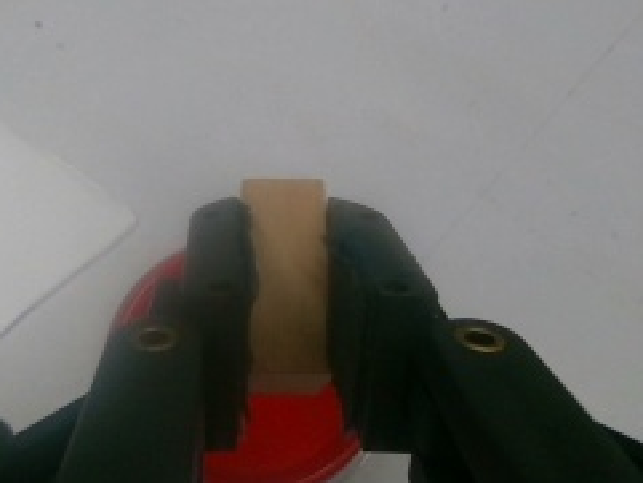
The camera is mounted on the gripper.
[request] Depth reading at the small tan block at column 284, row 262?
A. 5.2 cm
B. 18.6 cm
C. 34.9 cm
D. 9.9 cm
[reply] D. 9.9 cm
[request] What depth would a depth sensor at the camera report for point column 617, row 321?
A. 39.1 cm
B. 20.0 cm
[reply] B. 20.0 cm
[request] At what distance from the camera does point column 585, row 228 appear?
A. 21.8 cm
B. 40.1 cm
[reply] A. 21.8 cm
